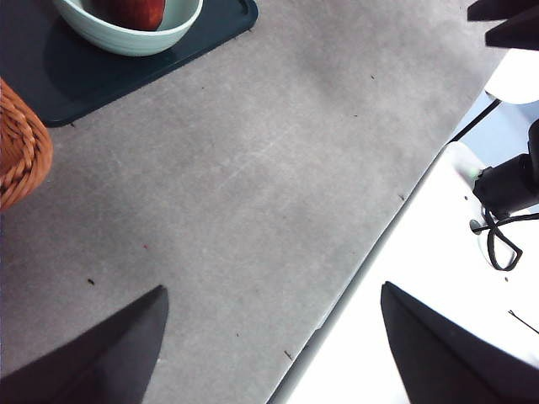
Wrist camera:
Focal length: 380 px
Centering the claw on the wicker basket near 25,139 means moving it 14.4 centimeters left and 2.8 centimeters up.
Seen from the camera, the bowl near 109,37 lies at a depth of 28.8 centimeters.
Aligning the fingers with the bowl near 109,37, as seen in the wrist camera, takes a vertical move of 8.6 centimeters up.
Relative to the gripper, the bowl near 109,37 is on the left.
In this image, the depth of the wicker basket near 25,139 is roughly 21.9 centimeters.
